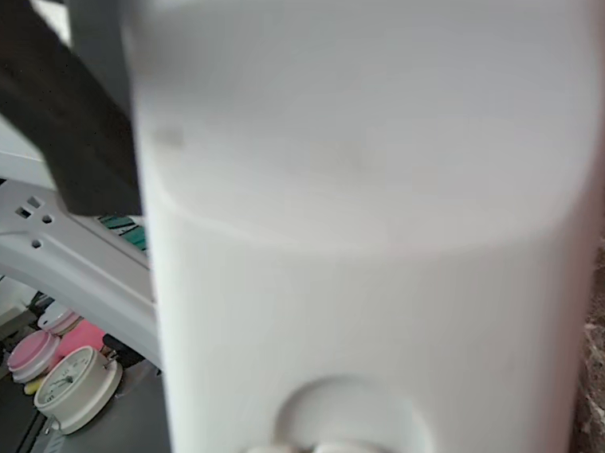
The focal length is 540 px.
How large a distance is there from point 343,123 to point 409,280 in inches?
0.64

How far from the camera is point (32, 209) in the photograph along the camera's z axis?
37.4 centimetres

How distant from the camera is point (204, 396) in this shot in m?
0.061

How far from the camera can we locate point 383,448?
5.9cm

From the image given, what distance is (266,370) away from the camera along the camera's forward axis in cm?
5.9

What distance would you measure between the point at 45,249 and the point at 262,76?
0.358m

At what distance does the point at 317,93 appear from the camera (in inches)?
2.06

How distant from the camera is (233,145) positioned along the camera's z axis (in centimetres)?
5.5

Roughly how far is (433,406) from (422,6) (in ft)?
0.125

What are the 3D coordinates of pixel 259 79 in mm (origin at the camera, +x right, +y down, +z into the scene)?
(-4, -13, 53)

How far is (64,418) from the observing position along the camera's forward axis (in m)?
0.769

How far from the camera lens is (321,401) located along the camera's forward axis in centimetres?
5.9

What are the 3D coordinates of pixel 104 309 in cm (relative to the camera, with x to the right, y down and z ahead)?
(-13.2, 5.4, 37.6)

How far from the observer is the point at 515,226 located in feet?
0.169

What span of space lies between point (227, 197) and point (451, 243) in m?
0.023

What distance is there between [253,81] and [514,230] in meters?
0.029

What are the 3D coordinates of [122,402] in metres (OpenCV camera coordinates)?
(-0.242, 0.228, 0.753)
